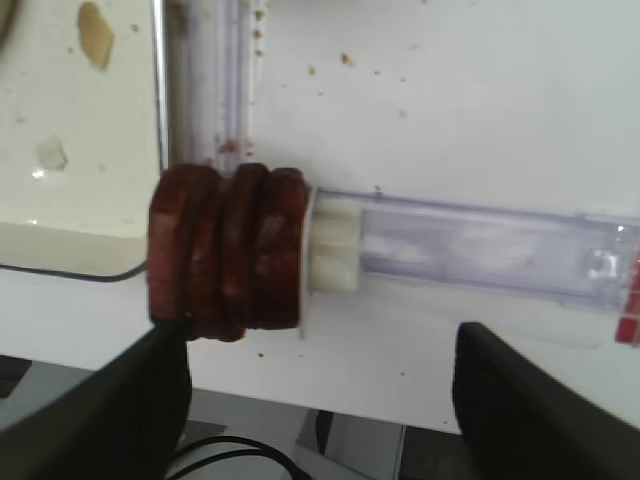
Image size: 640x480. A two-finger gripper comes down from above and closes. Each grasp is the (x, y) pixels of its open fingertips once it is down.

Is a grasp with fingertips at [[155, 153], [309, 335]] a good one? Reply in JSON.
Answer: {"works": true}

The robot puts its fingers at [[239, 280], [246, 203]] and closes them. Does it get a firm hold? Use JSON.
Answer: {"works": false, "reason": "too_narrow"}

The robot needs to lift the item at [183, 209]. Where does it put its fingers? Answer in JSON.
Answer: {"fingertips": [[264, 124], [270, 350]]}

